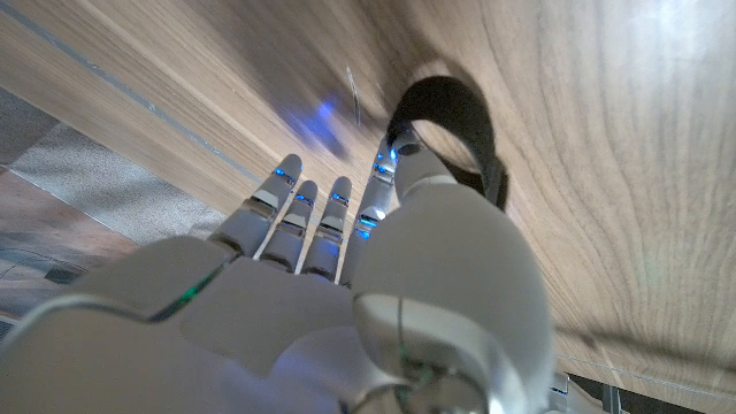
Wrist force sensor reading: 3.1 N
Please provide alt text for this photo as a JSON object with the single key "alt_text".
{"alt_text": "A grey robotic hand with blue lights on its fingers holds a black looped band over a wood-grain surface."}
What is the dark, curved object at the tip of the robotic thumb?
A looped strap or band
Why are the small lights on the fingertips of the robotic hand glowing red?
The small lights on the fingertips are glowing blue, not red.
Please report the distance between the lens and the velcro strap at column 461, row 121. (in inches)
4.8 inches
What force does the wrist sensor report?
The wrist sensor reports a force of 3.1 N.
